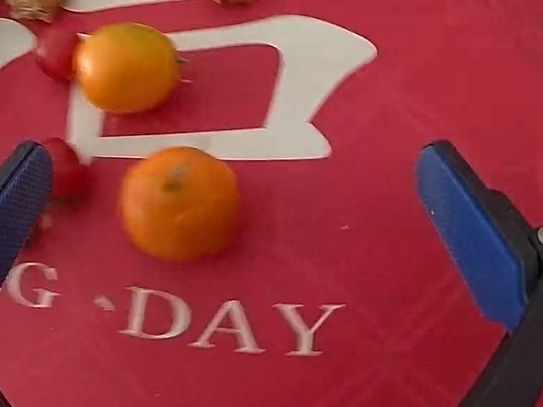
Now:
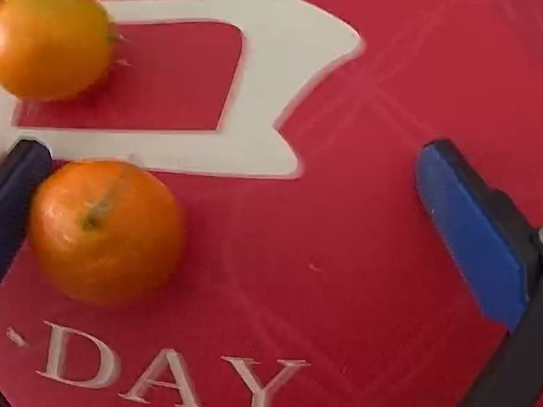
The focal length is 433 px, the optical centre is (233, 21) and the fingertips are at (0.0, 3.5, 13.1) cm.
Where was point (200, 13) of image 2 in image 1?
[244, 38]
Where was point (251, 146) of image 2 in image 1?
[291, 136]
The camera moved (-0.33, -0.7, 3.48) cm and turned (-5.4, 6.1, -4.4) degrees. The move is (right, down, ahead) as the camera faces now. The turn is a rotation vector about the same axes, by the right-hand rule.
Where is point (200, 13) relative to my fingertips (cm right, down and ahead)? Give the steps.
Match in image 1: (244, 38)
Lens distortion: too large to triangulate
Depth by eye ≈ 14.2 cm
Right of the camera = (x − centre x) × depth ÷ focal length = (200 − 233) × 14.2 ÷ 433 = -1.1 cm
Down from the camera = (y − centre y) × depth ÷ focal length = (13 − 21) × 14.2 ÷ 433 = -0.3 cm
Offset = (right, down, depth) − fingertips = (-1.1, -0.3, 14.2) − (0.0, 3.5, 13.1) = (-1.1, -3.8, 1.1) cm
If I closed now, would that point be between the fingertips? no
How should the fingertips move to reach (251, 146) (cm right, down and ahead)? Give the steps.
Match in image 1: (291, 136)
Lens distortion: small
Without the rotation = (291, 136) rotated by (5.4, -6.1, 4.4) degrees = (237, 95)
Parallax in y = 95 − 146 = -51 px
Pixels from centre = 95 − 21 = 74 px
Depth = (focal length × move down − pixels from centre × move ahead) ÷ parallax = (433 × (-0.7) − 74 × 3.48) ÷ (-51) = (-303.1 − 257.52) ÷ (-51) = -560.62 ÷ (-51) = 11.0 cm
Right of the camera = (x − centre x) × depth ÷ focal length = (251 − 233) × 11.0 ÷ 433 = 0.5 cm
Down from the camera = (y − centre y) × depth ÷ focal length = (146 − 21) × 11.0 ÷ 433 = 3.2 cm
Offset = (right, down, depth) − fingertips = (0.5, 3.2, 11.0) − (0.0, 3.5, 13.1) = (0.5, -0.3, -2.1) cm
If I closed now, would that point be between the fingertips? yes
